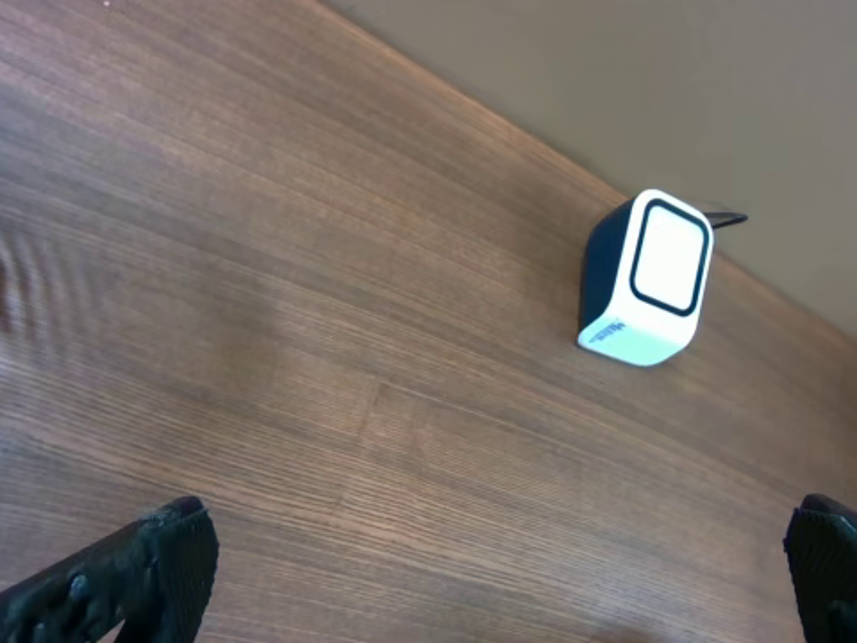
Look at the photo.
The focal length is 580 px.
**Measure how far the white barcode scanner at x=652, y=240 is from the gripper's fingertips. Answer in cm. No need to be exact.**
39 centimetres.

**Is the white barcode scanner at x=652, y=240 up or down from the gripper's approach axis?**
Down.

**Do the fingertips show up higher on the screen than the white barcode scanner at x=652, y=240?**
No.

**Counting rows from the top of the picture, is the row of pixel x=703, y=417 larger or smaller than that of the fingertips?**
Smaller.

